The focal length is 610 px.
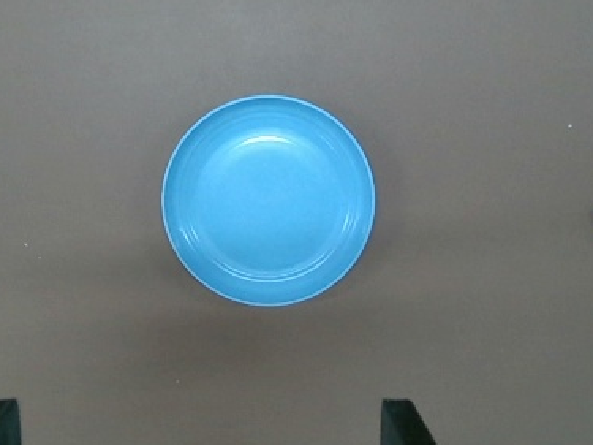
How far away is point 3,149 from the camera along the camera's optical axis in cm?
56.4

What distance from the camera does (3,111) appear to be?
558mm

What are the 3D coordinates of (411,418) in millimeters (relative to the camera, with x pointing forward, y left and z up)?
(143, -26, -44)

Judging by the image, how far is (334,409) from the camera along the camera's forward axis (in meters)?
0.633

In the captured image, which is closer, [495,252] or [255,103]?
[255,103]

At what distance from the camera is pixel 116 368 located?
2.000ft

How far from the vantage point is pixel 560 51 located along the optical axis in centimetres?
58.8

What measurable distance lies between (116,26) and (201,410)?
0.387 meters

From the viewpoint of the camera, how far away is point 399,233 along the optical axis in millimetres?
607

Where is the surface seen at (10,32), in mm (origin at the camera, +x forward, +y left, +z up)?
(546, 270, 179)

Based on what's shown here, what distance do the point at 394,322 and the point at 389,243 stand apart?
79mm

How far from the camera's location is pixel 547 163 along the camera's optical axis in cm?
60.6

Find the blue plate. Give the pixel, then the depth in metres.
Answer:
(269, 200), 0.582 metres

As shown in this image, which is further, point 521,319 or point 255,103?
point 521,319

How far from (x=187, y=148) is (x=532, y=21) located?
0.343 m

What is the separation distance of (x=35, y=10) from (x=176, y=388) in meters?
0.393

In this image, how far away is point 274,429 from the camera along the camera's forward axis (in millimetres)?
633

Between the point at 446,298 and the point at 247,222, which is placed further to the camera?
the point at 446,298
